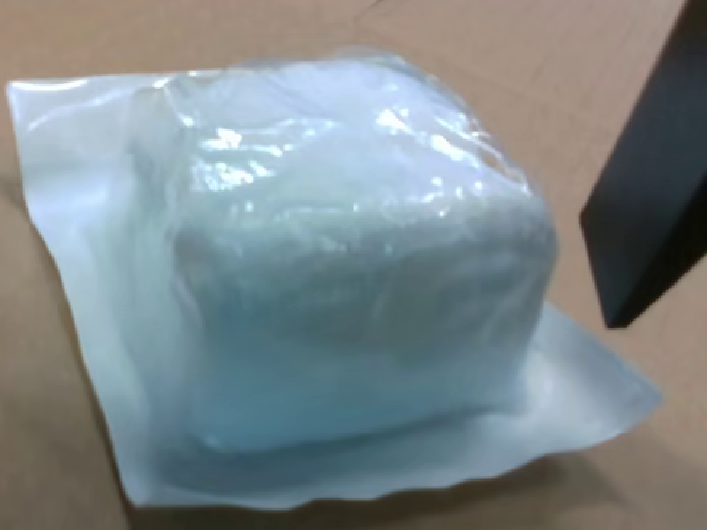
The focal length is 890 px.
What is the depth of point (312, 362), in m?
0.10
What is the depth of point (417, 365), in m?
0.11
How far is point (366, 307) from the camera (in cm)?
10.1
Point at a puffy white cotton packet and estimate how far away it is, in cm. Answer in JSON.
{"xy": [302, 251], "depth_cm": 9.9}
